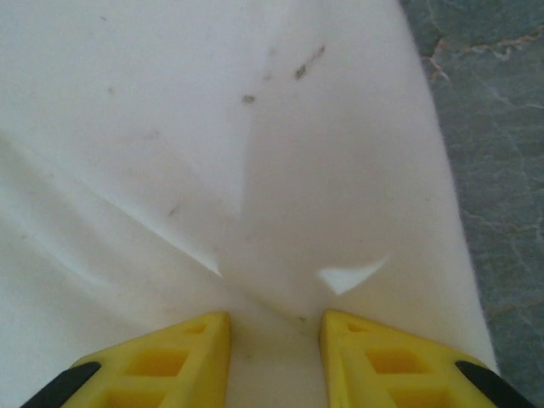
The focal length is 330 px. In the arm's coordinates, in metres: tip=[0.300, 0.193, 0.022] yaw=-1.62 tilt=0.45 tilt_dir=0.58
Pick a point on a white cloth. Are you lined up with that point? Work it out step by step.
White cloth: at (255, 169)
Going straight down, the gripper lands at: (278, 324)
Error right in the picture ≈ -0.007 m
Error up in the picture ≈ 0.044 m
Picture right, in the arm's axes = (cos(yaw), sin(yaw)) = (cos(-1.62), sin(-1.62)) = (-0.049, -0.999)
Picture up, in the arm's axes = (-sin(yaw), cos(yaw)) = (0.999, -0.049)
Move = error right * picture right + error up * picture up = -0.007 * (-0.049, -0.999) + 0.044 * (0.999, -0.049) = (0.044, 0.005) m
Goal = tip + move = (0.300, 0.193) + (0.044, 0.005) = (0.344, 0.198) m
Distance to move = sqrt(0.044^2 + 0.005^2) = 0.044 m
Lined up (within 0.02 m)? 0.044 >= 0.02, so no
